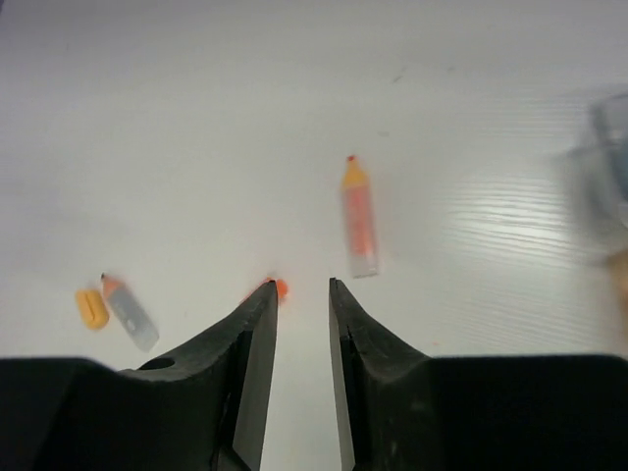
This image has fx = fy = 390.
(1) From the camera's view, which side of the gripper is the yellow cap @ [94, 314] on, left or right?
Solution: left
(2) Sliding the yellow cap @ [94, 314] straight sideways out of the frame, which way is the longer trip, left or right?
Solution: right
